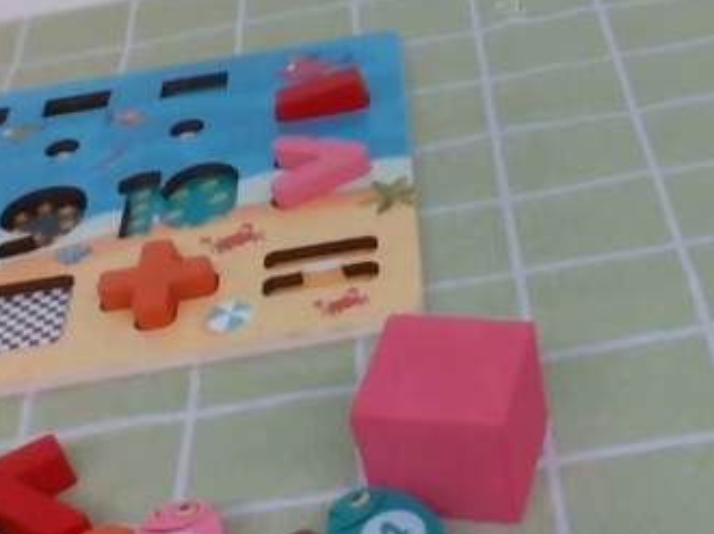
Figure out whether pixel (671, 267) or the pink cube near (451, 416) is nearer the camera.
the pink cube near (451, 416)
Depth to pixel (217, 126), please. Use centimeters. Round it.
50 centimeters
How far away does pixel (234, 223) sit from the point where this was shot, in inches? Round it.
17 inches
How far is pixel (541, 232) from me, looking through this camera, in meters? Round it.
0.42 meters
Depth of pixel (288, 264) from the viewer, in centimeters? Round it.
42 centimeters
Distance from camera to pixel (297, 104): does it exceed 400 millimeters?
yes
